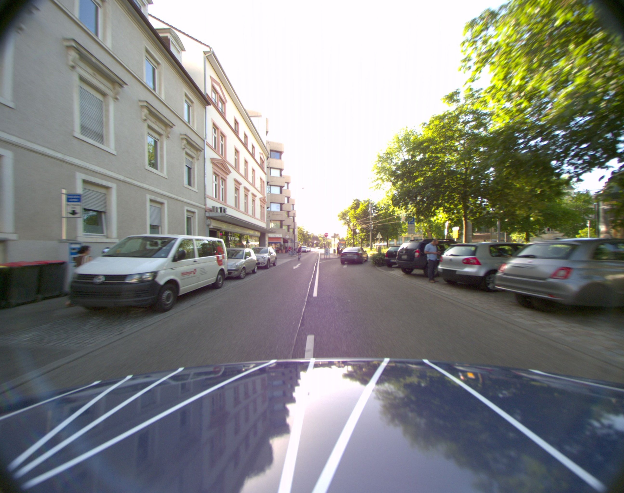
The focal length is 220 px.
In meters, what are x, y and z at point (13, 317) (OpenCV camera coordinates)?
(-6.89, 1.58, 5.03)

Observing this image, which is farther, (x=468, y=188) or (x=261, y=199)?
(x=261, y=199)

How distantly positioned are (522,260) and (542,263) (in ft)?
1.29

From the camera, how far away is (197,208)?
47.7 ft

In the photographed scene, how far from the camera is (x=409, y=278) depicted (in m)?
10.1

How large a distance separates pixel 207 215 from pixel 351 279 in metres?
11.2

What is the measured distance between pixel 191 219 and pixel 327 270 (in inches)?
372

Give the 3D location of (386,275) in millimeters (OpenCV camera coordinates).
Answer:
(3906, 1396, 11752)

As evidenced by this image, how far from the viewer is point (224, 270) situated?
879 cm

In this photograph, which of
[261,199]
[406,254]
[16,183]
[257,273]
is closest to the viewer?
[16,183]

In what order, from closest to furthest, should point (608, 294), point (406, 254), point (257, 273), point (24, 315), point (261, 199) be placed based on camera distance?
point (608, 294)
point (24, 315)
point (406, 254)
point (257, 273)
point (261, 199)

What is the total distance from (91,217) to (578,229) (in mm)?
88276

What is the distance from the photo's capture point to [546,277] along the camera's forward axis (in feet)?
13.9

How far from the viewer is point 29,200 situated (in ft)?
20.0

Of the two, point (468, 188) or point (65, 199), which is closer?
point (65, 199)

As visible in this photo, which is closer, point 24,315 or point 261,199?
point 24,315

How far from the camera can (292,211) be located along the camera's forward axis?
70568 millimetres

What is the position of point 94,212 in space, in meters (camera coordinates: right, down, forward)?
(-8.06, -1.34, 8.07)

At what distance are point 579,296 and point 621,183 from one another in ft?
20.9

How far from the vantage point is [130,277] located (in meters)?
4.67

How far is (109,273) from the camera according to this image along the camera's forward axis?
4.71 meters

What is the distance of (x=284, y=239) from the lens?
174ft

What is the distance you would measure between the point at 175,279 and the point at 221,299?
1898 millimetres
